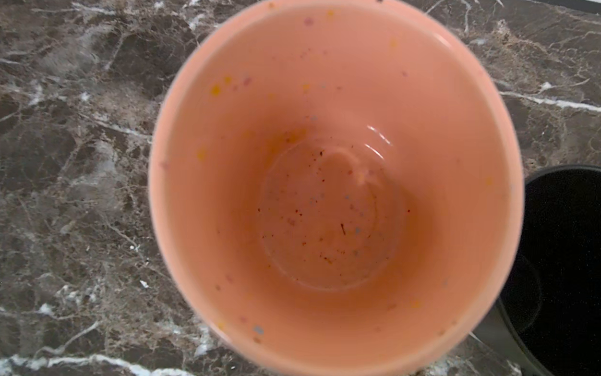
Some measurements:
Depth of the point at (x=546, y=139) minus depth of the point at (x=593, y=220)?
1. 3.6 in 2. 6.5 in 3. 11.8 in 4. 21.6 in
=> 1
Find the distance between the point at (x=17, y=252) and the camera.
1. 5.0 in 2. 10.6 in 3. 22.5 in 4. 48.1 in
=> 2
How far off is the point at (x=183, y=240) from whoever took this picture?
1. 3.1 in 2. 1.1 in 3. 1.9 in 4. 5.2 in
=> 1
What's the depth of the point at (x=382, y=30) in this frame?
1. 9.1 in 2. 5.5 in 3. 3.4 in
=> 3
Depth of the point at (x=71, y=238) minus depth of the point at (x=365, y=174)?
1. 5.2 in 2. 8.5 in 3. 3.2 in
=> 1
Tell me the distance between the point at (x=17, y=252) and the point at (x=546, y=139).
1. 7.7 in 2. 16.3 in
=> 2
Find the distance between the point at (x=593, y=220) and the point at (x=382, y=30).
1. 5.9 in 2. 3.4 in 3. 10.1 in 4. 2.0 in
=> 1
